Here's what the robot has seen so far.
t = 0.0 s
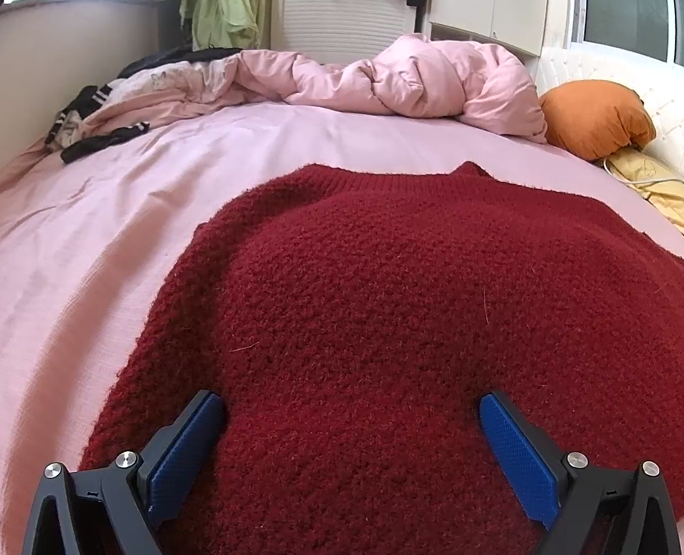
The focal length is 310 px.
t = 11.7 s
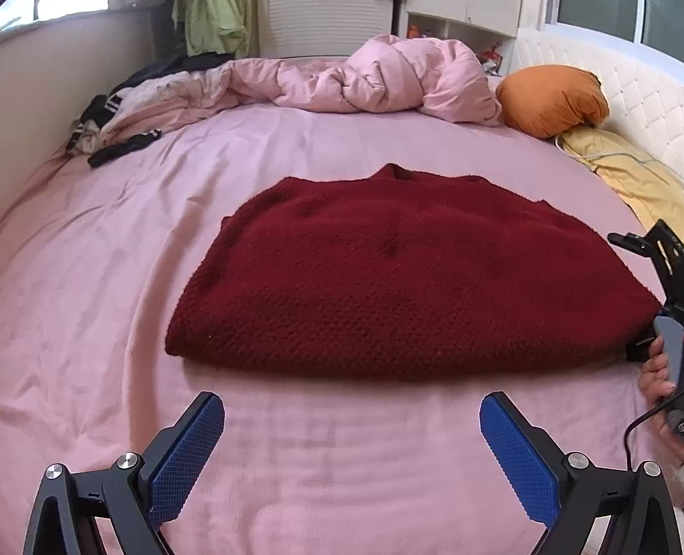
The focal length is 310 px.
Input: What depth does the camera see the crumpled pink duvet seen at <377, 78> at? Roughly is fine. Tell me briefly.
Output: I'd estimate 702 mm.
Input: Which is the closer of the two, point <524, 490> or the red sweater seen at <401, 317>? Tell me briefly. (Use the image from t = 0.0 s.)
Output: Point <524, 490> is nearer the lens.
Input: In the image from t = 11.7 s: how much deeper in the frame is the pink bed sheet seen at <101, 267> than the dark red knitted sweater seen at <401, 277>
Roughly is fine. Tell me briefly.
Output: I'd say 51 mm.
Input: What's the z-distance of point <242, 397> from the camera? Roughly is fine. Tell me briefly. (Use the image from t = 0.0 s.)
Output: Depth: 101 mm.
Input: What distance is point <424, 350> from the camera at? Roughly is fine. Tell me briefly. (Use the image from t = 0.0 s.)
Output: It's roughly 109 mm from the lens.
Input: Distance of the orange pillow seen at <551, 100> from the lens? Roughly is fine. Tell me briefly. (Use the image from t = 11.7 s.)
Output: Close to 610 mm.
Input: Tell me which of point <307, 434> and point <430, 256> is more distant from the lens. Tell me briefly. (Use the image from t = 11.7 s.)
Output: Looks like point <430, 256>.
